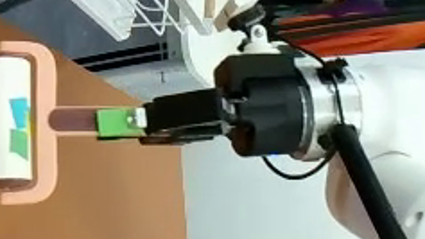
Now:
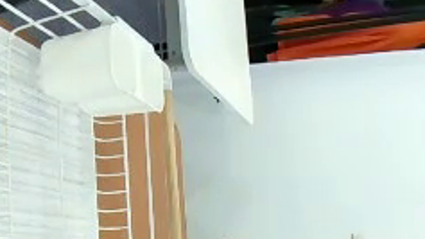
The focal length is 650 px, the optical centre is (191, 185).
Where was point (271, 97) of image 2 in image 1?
hidden
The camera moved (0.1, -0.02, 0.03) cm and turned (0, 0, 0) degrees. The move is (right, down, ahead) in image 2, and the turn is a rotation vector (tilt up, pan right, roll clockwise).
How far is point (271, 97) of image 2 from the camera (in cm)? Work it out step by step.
In image 1: hidden, so can't triangulate
Depth ≈ 177.0 cm
